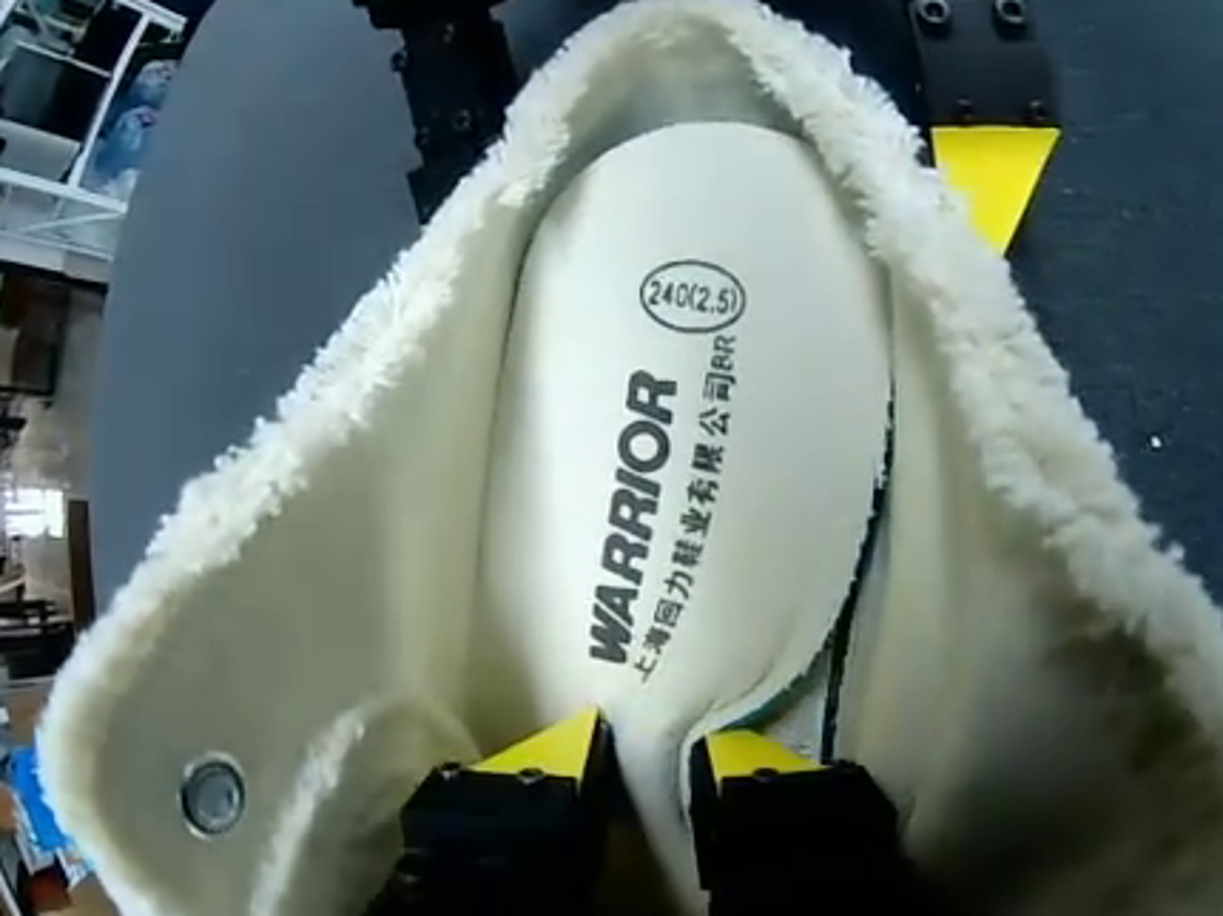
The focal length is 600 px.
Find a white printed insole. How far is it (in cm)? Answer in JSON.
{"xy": [698, 359], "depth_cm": 9.2}
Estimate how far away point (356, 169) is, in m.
0.161
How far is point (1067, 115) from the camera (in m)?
0.085
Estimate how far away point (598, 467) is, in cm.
9.8
